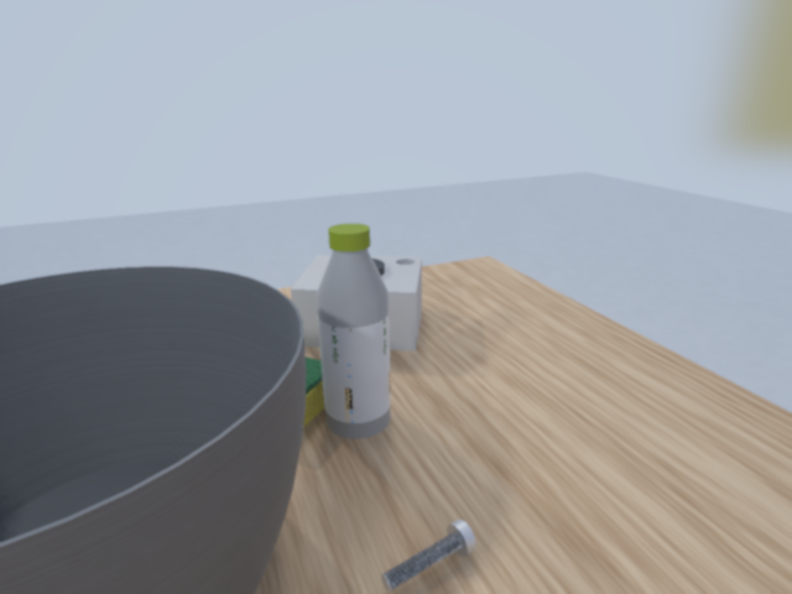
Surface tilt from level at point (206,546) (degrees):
82 degrees
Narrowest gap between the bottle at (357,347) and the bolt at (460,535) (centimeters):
11.2 cm
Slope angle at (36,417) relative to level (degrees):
73 degrees
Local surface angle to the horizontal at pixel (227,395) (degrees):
74 degrees
